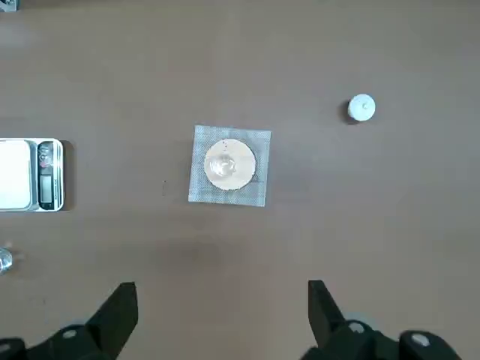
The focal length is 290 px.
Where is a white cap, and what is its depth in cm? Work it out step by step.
Location: (362, 104)
Opposite edges: (348, 107), (375, 107)
Span in pixels = 375 - 348 = 27 px
Actual span ≈ 5.2 cm
Depth = focal length · actual span / span in pixels = 290 · 5.2 / 27 = 55.9 cm
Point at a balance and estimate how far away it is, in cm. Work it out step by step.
Location: (32, 161)
Opposite edges: (32, 138), (32, 211)
Span in pixels = 211 - 138 = 73 px
Actual span ≈ 14.7 cm
Depth = focal length · actual span / span in pixels = 290 · 14.7 / 73 = 58.4 cm
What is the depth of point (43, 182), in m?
0.584
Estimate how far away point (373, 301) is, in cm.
60.7
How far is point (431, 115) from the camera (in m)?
0.597
